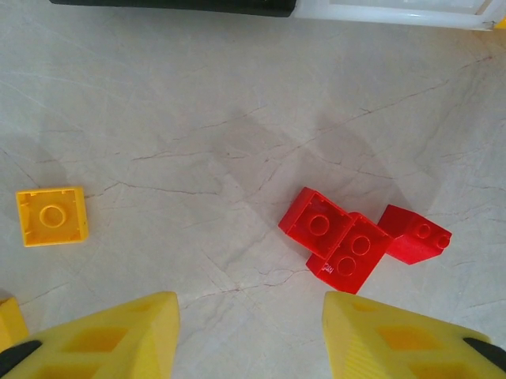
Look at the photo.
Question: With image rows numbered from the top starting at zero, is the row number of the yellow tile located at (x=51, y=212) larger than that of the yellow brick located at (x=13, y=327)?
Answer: no

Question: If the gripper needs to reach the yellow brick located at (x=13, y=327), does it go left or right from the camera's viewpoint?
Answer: left

